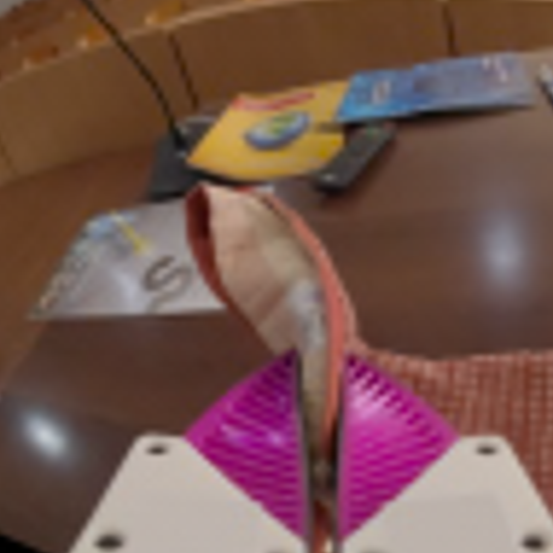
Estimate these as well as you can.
(1) Give me the range from the camera to point x=43, y=84. Roughly is fine.
Solution: 3264 mm
(2) Depth to point x=130, y=433, please. Roughly is fine.
Solution: 406 mm
(3) What's farther from the viewpoint: point x=154, y=293 or point x=32, y=200?
Solution: Point x=32, y=200
(4) Distance of point x=130, y=416 from the lens? Roughly is fine.
Solution: 421 mm
(5) How far apart, point to point, are point x=130, y=416 and point x=456, y=200? Roughly is fine.
Solution: 378 mm
